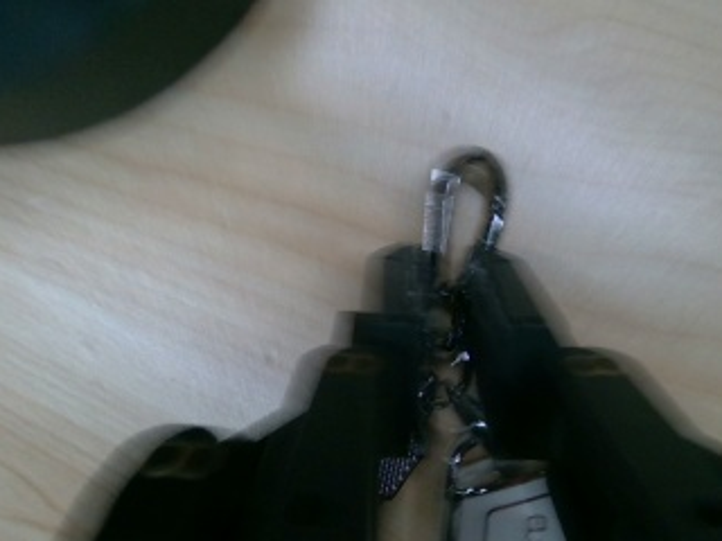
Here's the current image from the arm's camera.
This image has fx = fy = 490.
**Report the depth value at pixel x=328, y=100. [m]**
0.113 m from the camera.

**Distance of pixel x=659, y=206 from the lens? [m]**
0.108 m or so.

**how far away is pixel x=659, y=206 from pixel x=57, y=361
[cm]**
Around 14.4 cm, point to point.

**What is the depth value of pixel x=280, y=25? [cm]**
Depth: 11.3 cm.

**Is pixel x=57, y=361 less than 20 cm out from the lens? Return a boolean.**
true

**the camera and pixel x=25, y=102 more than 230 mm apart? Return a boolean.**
false

